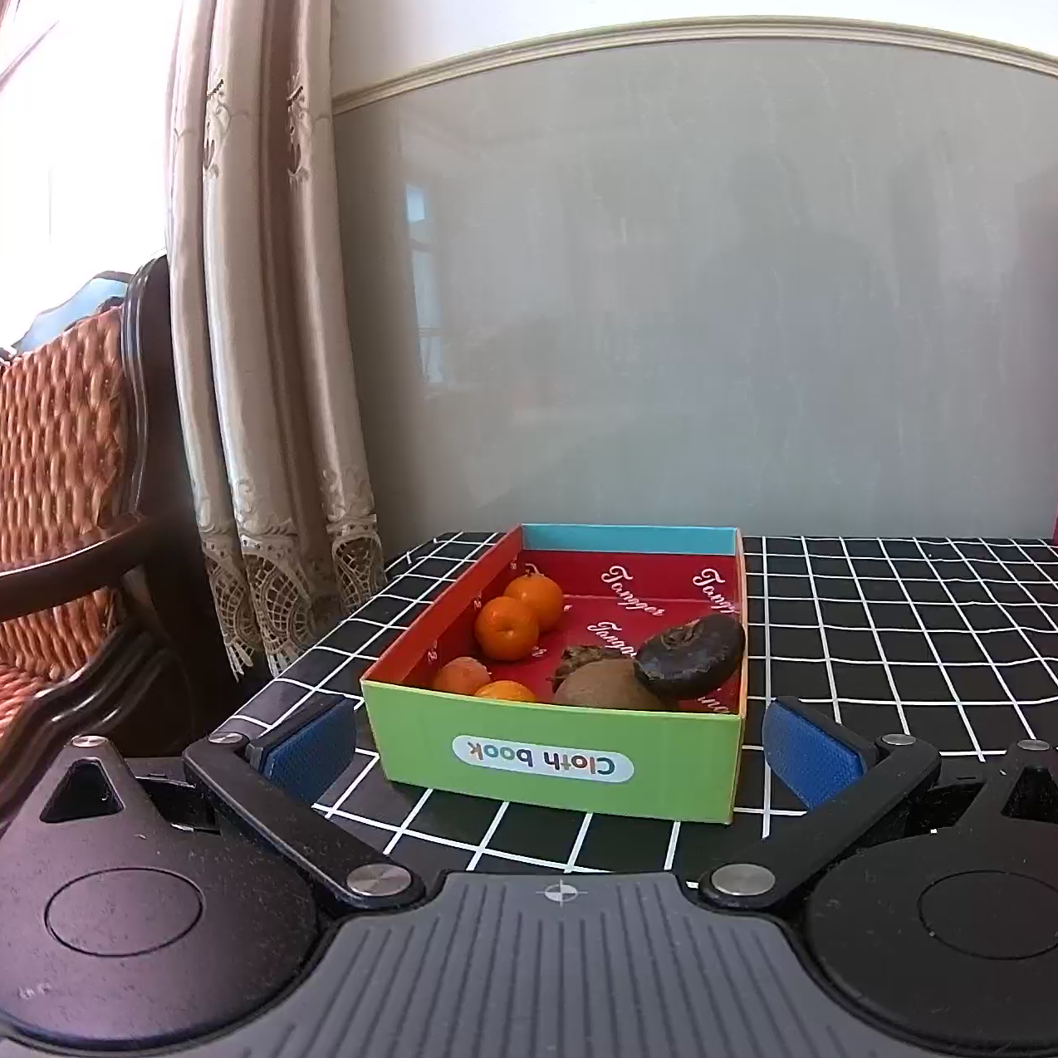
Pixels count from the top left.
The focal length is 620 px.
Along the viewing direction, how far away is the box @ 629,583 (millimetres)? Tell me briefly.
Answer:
The box @ 629,583 has a depth from the camera of 461 millimetres.
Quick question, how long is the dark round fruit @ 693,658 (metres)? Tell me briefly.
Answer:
The overall length of the dark round fruit @ 693,658 works out to 0.049 metres.
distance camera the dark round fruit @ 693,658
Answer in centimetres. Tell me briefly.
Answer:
The dark round fruit @ 693,658 lies at roughly 25.6 centimetres from the camera.
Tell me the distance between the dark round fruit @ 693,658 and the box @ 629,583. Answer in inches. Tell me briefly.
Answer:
The distance of the dark round fruit @ 693,658 from the box @ 629,583 is about 8.1 inches.
